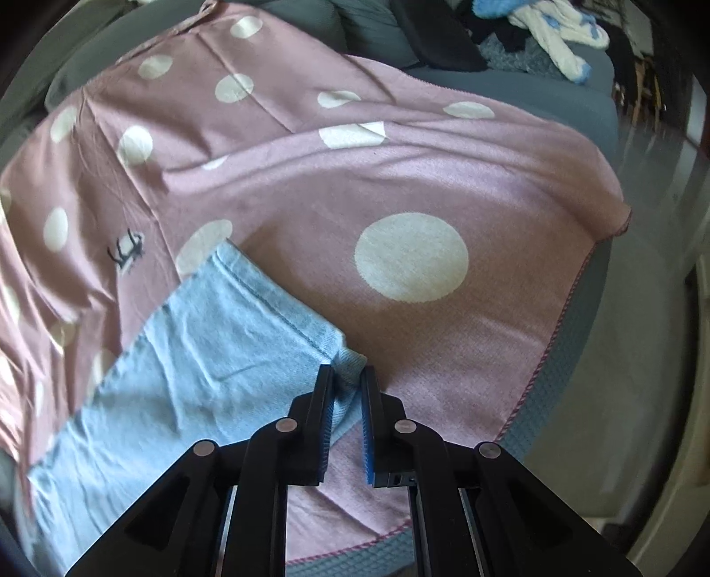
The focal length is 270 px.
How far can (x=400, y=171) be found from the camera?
0.20 meters

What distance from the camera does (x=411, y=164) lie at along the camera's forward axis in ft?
0.65

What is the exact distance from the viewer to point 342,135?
0.24m

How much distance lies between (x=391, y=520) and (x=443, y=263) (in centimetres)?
14.5

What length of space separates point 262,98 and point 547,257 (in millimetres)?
446

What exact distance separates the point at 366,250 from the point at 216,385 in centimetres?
12.4

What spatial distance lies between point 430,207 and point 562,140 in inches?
8.28

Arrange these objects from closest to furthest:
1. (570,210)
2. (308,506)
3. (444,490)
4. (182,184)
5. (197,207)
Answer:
(444,490), (308,506), (570,210), (197,207), (182,184)

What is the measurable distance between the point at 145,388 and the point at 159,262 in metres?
0.15

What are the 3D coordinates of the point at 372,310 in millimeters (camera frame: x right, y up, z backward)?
(10, -3, -149)

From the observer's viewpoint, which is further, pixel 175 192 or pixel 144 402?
pixel 175 192

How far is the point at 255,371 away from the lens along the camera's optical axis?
141 millimetres

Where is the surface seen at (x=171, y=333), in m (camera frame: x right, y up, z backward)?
(-0.131, -0.021, -0.165)

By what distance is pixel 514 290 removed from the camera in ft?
0.46

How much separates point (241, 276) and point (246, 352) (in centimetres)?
5.3

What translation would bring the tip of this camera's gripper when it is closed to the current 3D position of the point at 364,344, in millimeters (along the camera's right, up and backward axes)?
(4, 16, -12)

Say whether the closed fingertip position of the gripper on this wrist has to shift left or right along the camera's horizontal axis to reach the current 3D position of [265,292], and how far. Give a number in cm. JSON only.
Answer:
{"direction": "left", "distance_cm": 5.5}

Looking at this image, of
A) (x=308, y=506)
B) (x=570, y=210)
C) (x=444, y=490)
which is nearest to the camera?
(x=444, y=490)

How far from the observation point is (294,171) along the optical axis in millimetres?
244

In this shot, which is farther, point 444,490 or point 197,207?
point 197,207

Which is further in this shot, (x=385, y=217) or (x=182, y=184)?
(x=182, y=184)

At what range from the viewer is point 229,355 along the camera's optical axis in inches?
5.85

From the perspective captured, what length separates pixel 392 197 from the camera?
191 mm

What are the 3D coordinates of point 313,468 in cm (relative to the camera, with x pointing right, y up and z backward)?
(-1.1, -4.4, -6.3)

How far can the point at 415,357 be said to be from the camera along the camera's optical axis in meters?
0.13

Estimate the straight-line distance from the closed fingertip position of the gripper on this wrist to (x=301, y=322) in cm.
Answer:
4.3

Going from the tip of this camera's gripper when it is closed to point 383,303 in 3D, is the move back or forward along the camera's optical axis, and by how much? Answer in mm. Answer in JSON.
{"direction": "forward", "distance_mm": 21}
